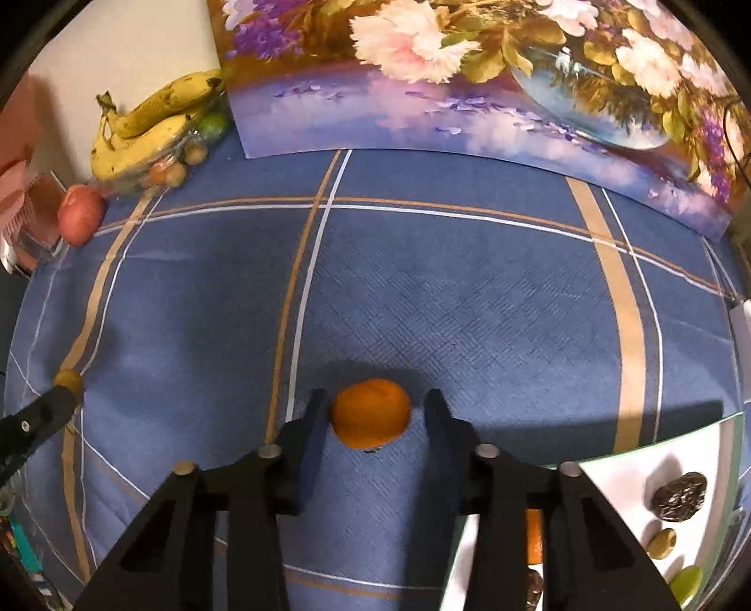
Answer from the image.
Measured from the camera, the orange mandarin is 4.3 inches away.
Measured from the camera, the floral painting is 5.7 inches away.
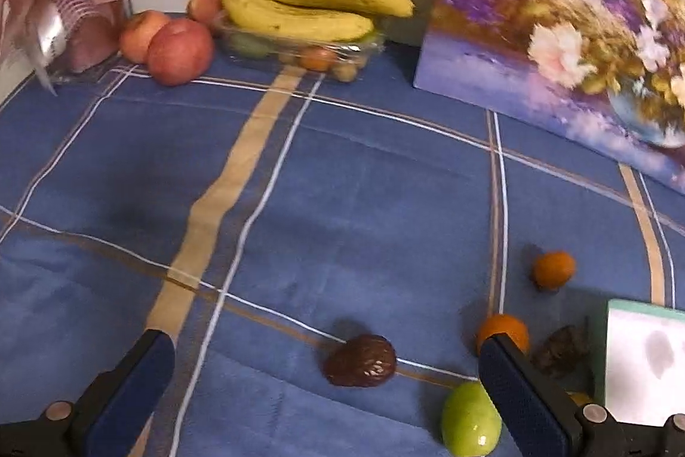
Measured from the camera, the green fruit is 7.0 inches away.
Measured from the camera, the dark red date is 8.0 inches away.
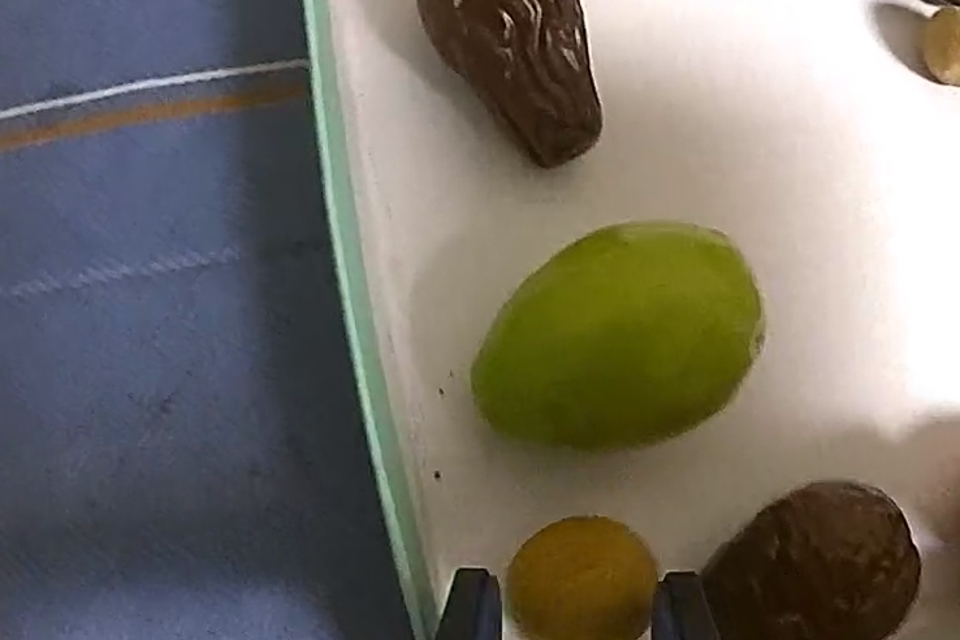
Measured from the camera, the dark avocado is 5.6 inches away.
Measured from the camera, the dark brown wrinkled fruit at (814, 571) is 5.3 inches away.
